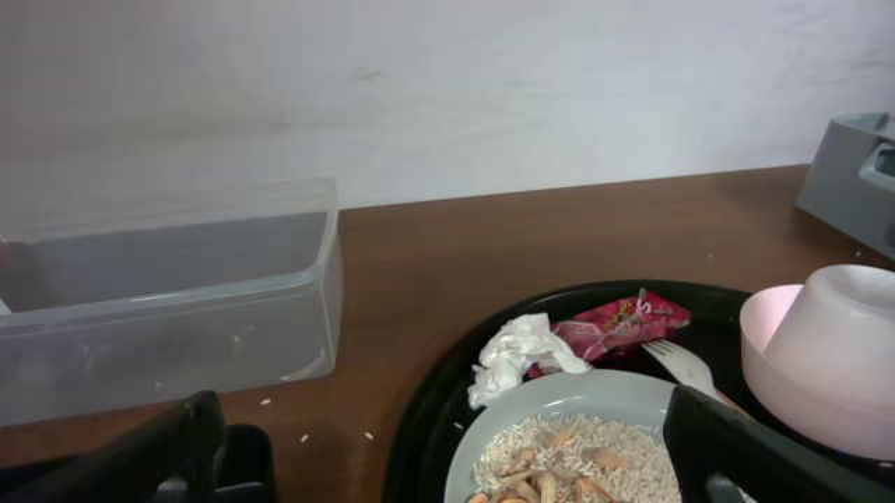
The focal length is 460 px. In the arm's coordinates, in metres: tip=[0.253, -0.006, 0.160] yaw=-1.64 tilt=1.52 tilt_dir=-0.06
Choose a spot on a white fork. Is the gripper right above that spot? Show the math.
White fork: pixel (678, 361)
Spot straight below the gripper: below the picture
Error right in the picture ≈ 0.148 m
Error up in the picture ≈ 0.167 m
Picture right, in the arm's axes = (cos(yaw), sin(yaw)) = (cos(-1.64), sin(-1.64)) = (-0.069, -0.998)
Picture up, in the arm's axes = (-sin(yaw), cos(yaw)) = (0.998, -0.069)
Move = error right × picture right + error up × picture up = 0.148 × (-0.069, -0.998) + 0.167 × (0.998, -0.069) = (0.156, -0.159) m
New position = tip + move = (0.253, -0.006) + (0.156, -0.159) = (0.409, -0.165) m
Length of the move = √(0.156² + (-0.159)²) = 0.223 m
Lined up (within 0.02 m)? 0.223 ≥ 0.02, so no
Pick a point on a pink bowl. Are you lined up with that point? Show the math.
Pink bowl: pixel (853, 428)
Spot straight below the gripper: below the picture
Error right in the picture ≈ 0.203 m
Error up in the picture ≈ 0.094 m
Picture right, in the arm's axes = (cos(yaw), sin(yaw)) = (cos(-1.64), sin(-1.64)) = (-0.069, -0.998)
Picture up, in the arm's axes = (-sin(yaw), cos(yaw)) = (0.998, -0.069)
Move = error right × picture right + error up × picture up = 0.203 × (-0.069, -0.998) + 0.094 × (0.998, -0.069) = (0.080, -0.209) m
New position = tip + move = (0.253, -0.006) + (0.080, -0.209) = (0.333, -0.215) m
Length of the move = √(0.080² + (-0.209)²) = 0.224 m
Lined up (within 0.02 m)? 0.224 ≥ 0.02, so no
